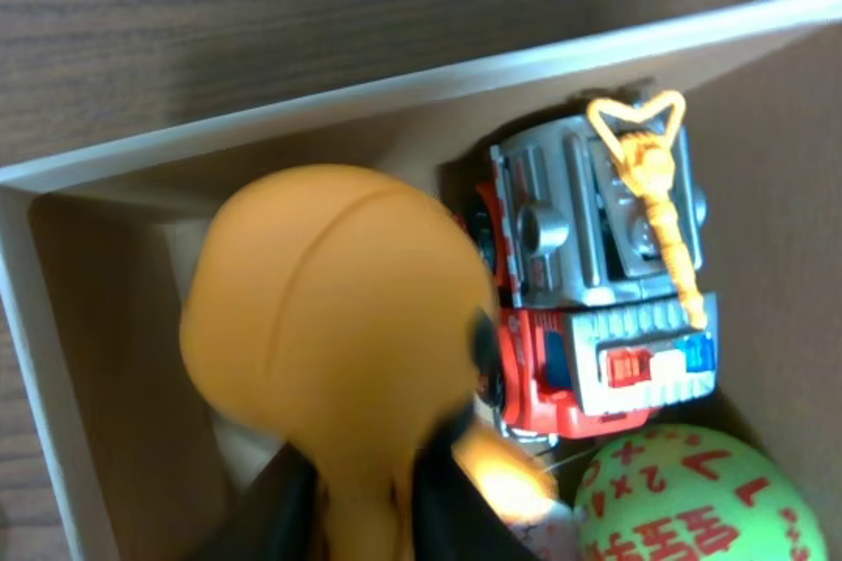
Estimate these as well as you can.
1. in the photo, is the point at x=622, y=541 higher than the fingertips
no
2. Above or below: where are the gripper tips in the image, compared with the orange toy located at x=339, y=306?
below
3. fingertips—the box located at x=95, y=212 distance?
8.7 cm
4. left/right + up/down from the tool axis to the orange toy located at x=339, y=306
0.2 cm to the left, 3.3 cm up
